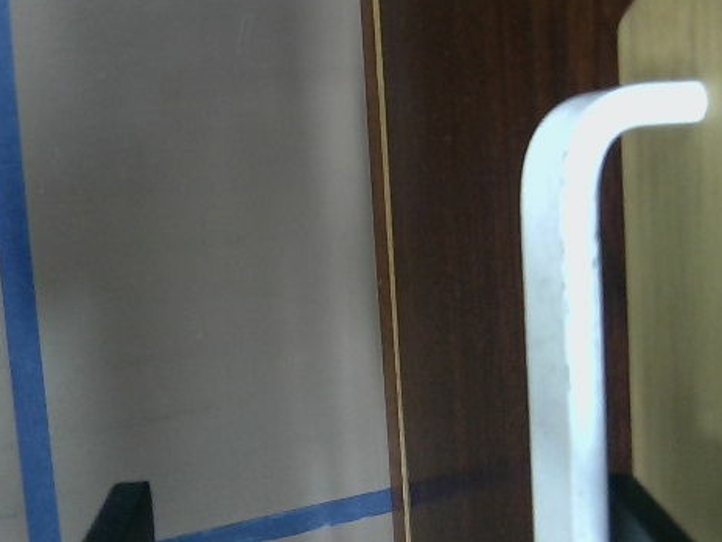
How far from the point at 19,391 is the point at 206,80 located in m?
0.124

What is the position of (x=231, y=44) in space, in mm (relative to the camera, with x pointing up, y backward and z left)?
(81, -254, 47)

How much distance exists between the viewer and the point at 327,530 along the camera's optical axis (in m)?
0.288

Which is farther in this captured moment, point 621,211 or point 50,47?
point 50,47

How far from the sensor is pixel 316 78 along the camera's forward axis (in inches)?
10.55

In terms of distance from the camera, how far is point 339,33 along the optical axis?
270 millimetres

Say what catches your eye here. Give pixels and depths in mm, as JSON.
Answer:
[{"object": "brass plate", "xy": [691, 246], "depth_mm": 138}, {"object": "pale metal handle", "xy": [571, 357], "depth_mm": 129}]

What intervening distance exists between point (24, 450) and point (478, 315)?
157 millimetres

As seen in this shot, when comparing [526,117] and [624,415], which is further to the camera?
[526,117]

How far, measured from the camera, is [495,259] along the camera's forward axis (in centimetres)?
21.1

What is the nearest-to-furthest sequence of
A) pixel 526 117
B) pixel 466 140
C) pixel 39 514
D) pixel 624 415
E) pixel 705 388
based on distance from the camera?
pixel 705 388 → pixel 624 415 → pixel 526 117 → pixel 466 140 → pixel 39 514

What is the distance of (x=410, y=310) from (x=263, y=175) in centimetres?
7.3

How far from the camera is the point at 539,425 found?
0.453ft

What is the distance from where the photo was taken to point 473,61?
20.8cm

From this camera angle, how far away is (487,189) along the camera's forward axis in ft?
0.687

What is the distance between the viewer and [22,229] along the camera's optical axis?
0.232 metres

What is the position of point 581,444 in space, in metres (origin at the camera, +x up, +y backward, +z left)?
(-0.030, -0.131, -0.038)
